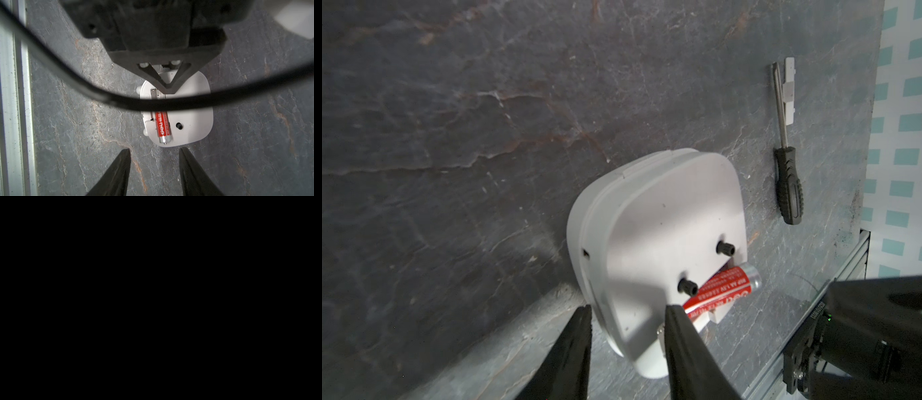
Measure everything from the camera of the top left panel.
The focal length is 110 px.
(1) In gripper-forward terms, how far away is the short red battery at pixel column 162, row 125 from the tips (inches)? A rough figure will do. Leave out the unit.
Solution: 2
